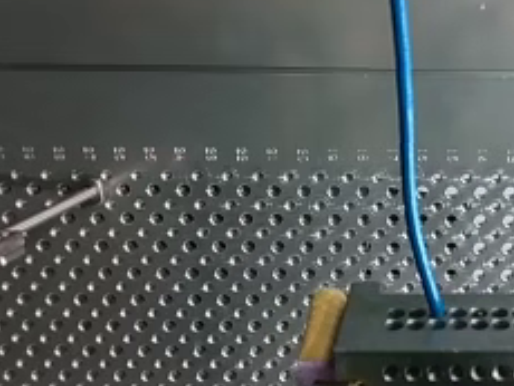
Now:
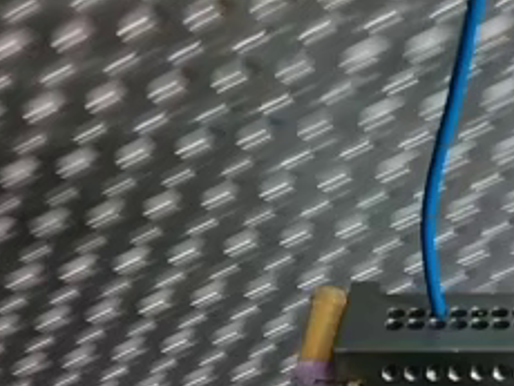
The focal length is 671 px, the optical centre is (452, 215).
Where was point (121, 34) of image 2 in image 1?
[501, 221]
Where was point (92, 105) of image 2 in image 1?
[476, 247]
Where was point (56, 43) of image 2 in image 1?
[474, 220]
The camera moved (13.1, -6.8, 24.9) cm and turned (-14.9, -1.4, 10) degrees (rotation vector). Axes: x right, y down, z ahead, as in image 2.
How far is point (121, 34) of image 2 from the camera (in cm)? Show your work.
Match in image 1: (501, 221)
Lens distortion: small
Corrected for the turn = (501, 221) rotated by (14.9, 1.4, -10) degrees = (504, 33)
Disparity in x = 504 − 121 = 383 px
Pixels from centre = 504 − 452 = 52 px
Depth = (focal length × move right − pixels from centre × move ahead) / disparity = (671 × 13.1 − 52 × 24.9) / 383 = (8790.1 − 1294.8) / 383 = 7495.3 / 383 = 19.6 cm
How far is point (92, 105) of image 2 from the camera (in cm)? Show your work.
Match in image 1: (476, 247)
Lens distortion: small
Corrected for the turn = (476, 247) rotated by (14.9, 1.4, -10) degrees = (483, 65)
Disparity in x = 483 − 92 = 391 px
Pixels from centre = 483 − 452 = 31 px
Depth = (focal length × move right − pixels from centre × move ahead) / disparity = (671 × 13.1 − 31 × 24.9) / 391 = (8790.1 − 771.9) / 391 = 8018.2 / 391 = 20.5 cm
